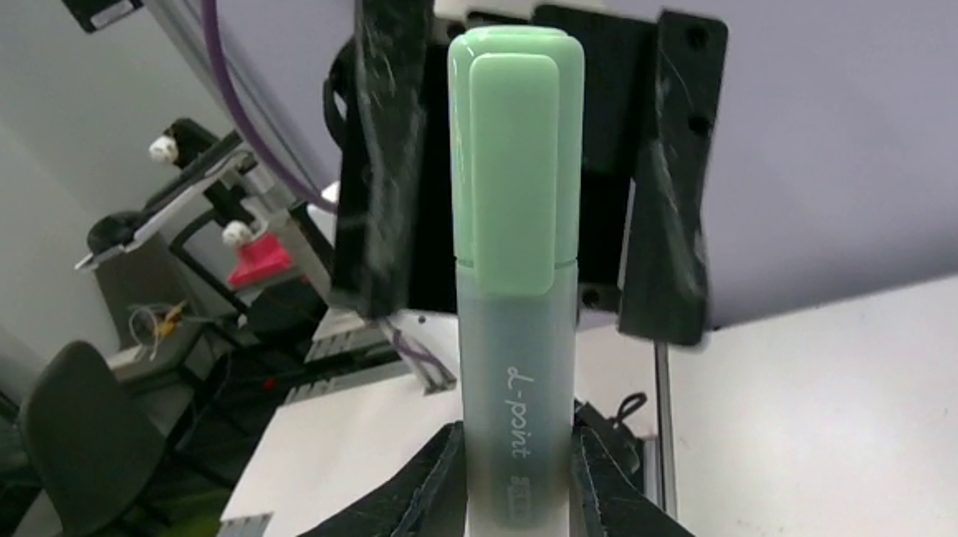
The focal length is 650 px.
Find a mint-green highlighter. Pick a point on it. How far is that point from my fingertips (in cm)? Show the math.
Where the fingertips would meet: at (518, 440), depth ≈ 14.9 cm
Mint-green highlighter: at (517, 76), depth ≈ 11.0 cm
Ahead = object depth - fingertip depth = 11.0 - 14.9 = -3.9 cm
Right of the fingertips ≈ 0.1 cm
Down from the fingertips ≈ -6.7 cm
Straight-line distance = √(ahead² + right² + down²) = √((-3.9)² + 0.1² + (-6.7)²) = 7.8 cm
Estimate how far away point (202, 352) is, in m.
2.692
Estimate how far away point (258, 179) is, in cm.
89.1
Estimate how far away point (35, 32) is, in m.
1.916
